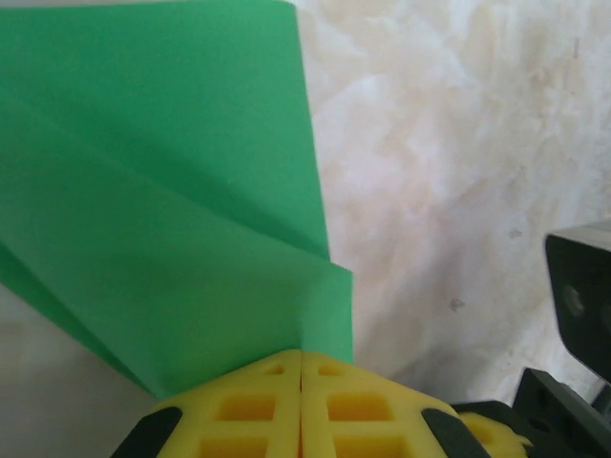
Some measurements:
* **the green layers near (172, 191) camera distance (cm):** 7.1
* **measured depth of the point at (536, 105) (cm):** 16.4
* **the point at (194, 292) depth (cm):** 7.6
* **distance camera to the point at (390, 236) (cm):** 11.8
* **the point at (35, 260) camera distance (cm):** 5.9
